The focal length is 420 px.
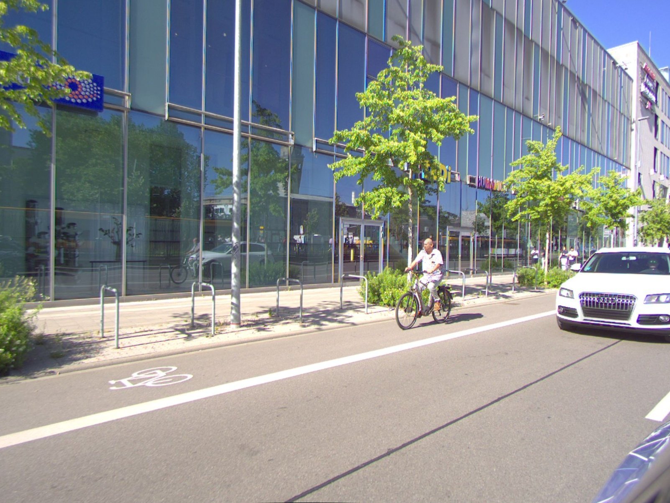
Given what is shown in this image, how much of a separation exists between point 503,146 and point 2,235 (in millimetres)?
22474

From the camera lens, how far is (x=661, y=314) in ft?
23.5

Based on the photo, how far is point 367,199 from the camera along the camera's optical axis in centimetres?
1090

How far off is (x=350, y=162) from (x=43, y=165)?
755cm

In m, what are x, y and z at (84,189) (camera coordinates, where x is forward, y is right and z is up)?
(9.23, -5.78, 1.38)

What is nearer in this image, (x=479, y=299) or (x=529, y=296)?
(x=479, y=299)

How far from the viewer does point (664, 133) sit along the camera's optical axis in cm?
4906

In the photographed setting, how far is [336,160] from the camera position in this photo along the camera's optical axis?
1276 centimetres

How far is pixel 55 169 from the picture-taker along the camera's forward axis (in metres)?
8.72

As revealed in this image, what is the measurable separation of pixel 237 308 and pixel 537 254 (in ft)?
83.7

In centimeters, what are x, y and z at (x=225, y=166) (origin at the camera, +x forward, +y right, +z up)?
(1549, -418, 309)

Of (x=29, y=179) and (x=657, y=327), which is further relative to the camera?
(x=29, y=179)

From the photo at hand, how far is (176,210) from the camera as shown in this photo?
46.7 meters

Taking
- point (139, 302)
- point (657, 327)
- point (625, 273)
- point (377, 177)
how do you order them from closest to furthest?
point (657, 327), point (625, 273), point (139, 302), point (377, 177)

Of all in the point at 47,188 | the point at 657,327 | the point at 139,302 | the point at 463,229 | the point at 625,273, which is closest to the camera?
the point at 657,327

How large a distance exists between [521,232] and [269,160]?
16379mm

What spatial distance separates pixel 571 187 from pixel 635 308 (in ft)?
35.6

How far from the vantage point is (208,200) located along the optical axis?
11271 millimetres

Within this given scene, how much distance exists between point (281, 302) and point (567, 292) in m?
6.36

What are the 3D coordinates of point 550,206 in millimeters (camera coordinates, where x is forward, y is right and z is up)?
(17399, 8680, 1745)

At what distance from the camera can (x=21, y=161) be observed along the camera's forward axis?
838 centimetres

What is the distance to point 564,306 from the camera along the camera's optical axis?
8.22 m

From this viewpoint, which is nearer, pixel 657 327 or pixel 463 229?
pixel 657 327
